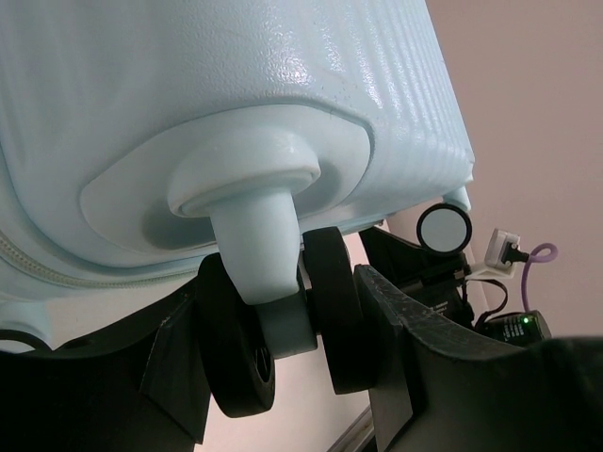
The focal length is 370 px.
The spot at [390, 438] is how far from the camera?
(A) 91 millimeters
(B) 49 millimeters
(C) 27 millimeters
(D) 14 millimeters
(A)
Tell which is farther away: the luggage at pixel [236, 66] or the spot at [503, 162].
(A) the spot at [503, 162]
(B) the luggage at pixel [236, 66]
(A)
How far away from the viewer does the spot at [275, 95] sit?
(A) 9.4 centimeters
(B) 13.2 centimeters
(A)
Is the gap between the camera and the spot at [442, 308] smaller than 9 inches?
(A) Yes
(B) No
(B)
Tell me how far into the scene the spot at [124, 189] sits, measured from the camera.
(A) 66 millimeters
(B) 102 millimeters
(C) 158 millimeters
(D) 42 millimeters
(B)
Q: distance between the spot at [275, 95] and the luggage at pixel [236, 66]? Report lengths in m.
0.012 meters.
